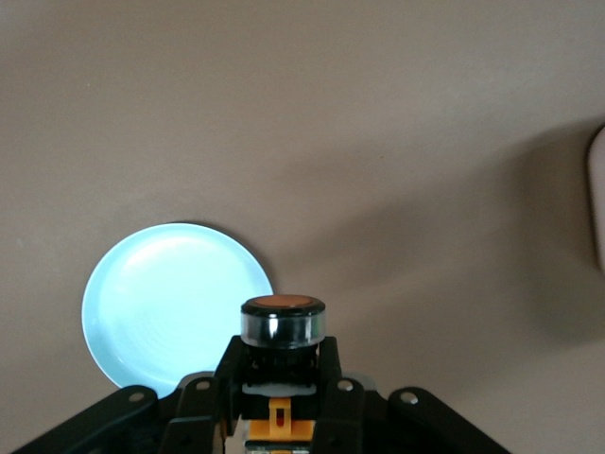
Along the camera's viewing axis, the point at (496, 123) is 390 mm out.
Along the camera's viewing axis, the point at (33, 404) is 368 mm out.
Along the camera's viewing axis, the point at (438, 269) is 401 mm out.
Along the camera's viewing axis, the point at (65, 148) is 345 mm out.
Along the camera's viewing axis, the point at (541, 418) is 437 mm out.
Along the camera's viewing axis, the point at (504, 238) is 406 mm out.
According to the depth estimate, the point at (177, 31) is 345 mm from the camera.
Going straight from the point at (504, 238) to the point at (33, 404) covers 525 mm.
